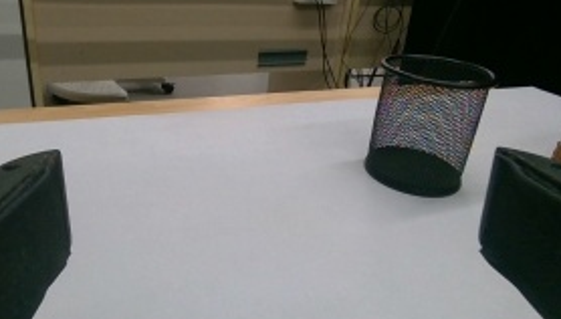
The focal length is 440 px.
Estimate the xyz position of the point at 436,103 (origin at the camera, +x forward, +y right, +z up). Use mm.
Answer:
(351, 119, 43)

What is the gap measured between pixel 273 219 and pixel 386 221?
0.280 ft

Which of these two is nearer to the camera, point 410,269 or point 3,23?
point 410,269

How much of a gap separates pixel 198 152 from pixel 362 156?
15.7 centimetres

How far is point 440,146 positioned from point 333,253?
13.6 cm

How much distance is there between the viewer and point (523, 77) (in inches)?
51.24

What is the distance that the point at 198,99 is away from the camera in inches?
22.37

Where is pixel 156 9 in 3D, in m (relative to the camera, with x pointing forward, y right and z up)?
(1.379, -0.407, 0.494)

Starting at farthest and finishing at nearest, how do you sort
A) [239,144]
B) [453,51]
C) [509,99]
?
1. [453,51]
2. [509,99]
3. [239,144]

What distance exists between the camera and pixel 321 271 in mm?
280

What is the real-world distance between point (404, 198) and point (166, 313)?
222mm

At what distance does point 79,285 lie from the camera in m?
0.239

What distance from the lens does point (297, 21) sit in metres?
1.628

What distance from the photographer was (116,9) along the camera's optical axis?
1.321m

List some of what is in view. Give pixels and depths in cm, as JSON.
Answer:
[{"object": "cup", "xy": [430, 126], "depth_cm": 35.9}]

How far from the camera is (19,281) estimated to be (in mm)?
69

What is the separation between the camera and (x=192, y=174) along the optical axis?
36.6cm

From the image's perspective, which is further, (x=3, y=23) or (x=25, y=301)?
(x=3, y=23)
